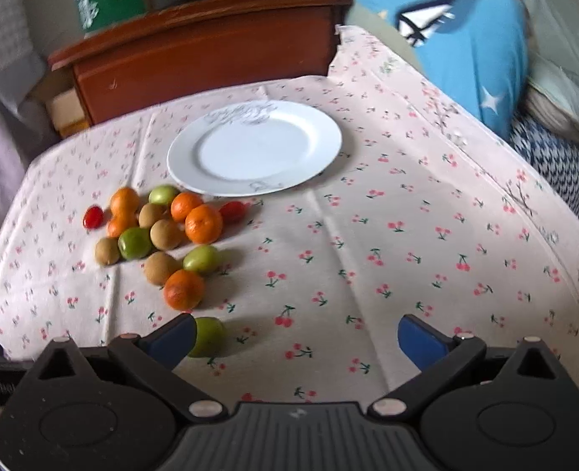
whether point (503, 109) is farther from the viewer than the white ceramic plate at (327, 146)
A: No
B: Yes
A: No
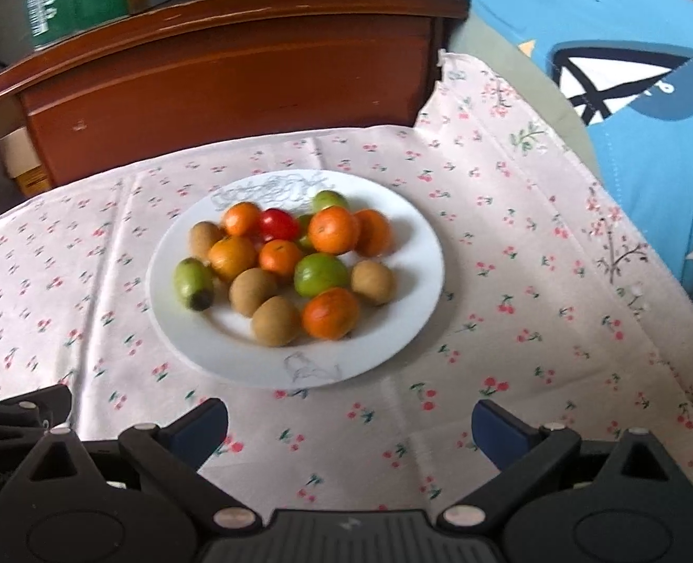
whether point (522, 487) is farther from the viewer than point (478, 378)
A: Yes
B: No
B: No
